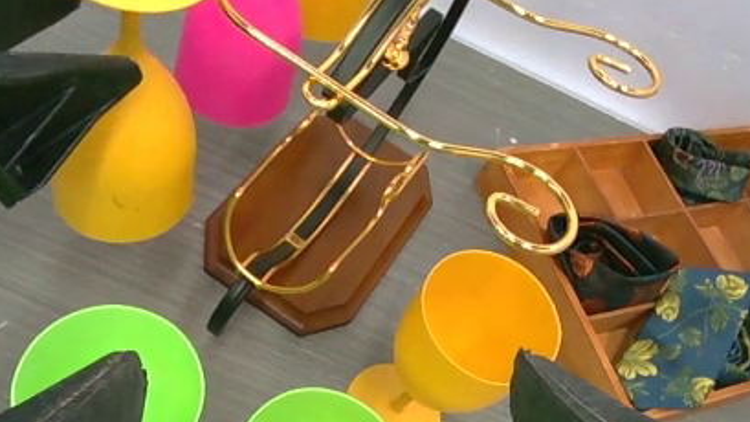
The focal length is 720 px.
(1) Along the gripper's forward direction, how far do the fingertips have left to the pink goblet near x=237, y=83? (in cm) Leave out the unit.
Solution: 31.0
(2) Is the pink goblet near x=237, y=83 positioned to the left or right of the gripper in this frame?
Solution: left
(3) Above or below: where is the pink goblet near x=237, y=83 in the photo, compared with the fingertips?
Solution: above
